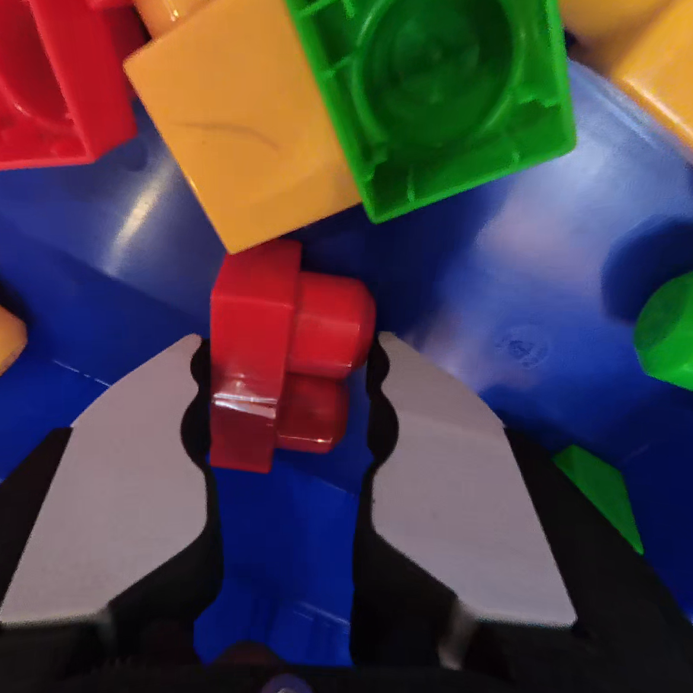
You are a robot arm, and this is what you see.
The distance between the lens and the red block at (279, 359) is 11.6 centimetres.
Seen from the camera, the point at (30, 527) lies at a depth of 6.6 centimetres.
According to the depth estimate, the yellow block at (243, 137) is 8.6 centimetres from the camera.
